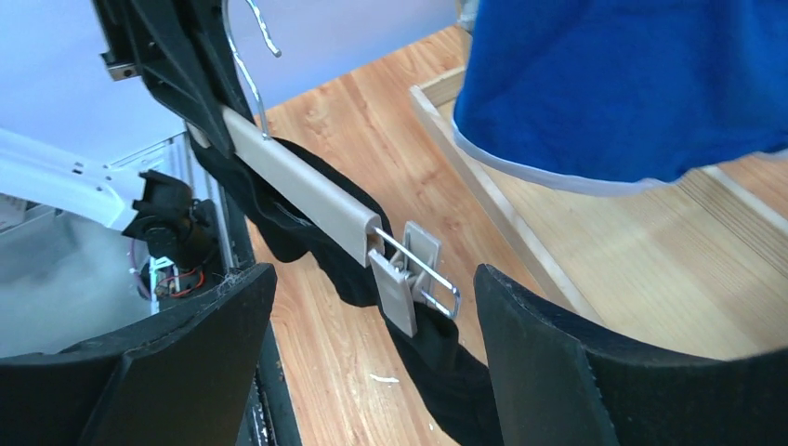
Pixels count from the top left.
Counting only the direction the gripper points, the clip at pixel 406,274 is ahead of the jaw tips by 0.5 in.
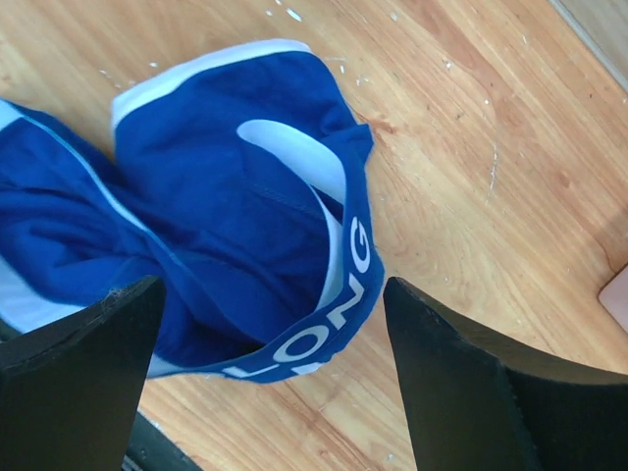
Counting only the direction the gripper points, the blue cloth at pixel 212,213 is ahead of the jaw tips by 1.8 in.
